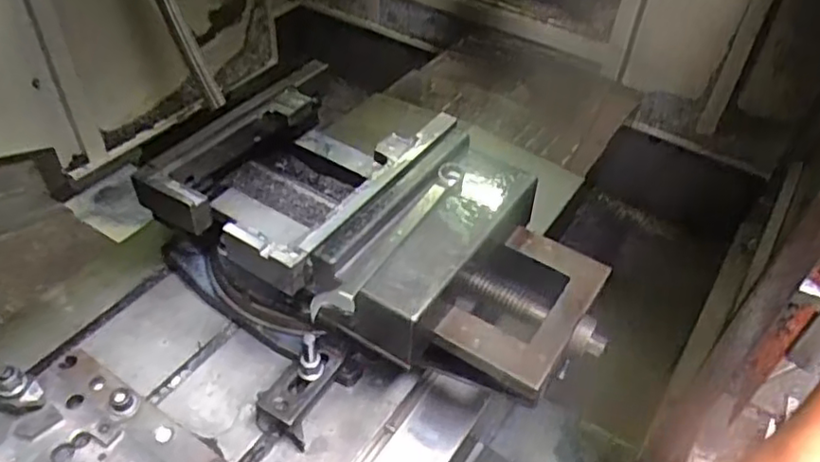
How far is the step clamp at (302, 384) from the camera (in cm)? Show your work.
Opposite edges: (342, 340), (270, 433)
Real size ≈ 14.0 cm
Apparent size = √((342 − 270)² + (433 − 340)²) = 118 px
Focal length ≈ 650 px
Depth = focal length × real size ÷ apparent size = 650 × 14.0 ÷ 118 = 77.1 cm
